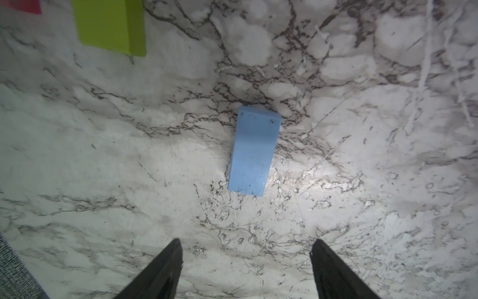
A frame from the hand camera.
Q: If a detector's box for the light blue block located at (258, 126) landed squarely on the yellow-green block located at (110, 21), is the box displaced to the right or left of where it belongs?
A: left
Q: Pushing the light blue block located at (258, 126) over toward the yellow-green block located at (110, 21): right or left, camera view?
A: left
